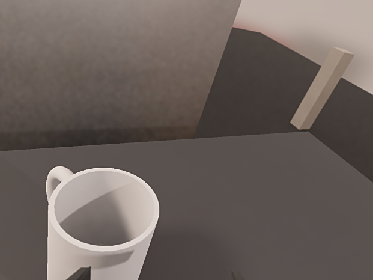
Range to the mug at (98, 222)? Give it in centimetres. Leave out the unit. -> 22.5
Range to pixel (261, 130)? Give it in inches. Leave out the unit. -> 84.5
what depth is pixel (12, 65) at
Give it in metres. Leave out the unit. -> 0.583
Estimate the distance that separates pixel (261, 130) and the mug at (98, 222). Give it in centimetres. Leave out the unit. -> 203.1
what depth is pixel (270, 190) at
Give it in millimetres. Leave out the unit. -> 377
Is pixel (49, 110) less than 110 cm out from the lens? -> Yep.
